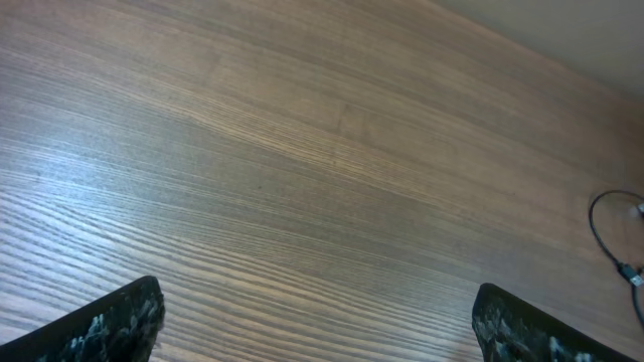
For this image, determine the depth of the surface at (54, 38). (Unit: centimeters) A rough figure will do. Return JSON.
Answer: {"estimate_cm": 34}
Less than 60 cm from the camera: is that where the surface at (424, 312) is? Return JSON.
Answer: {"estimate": true}
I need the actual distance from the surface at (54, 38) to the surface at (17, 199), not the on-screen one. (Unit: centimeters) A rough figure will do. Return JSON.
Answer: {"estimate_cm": 18}
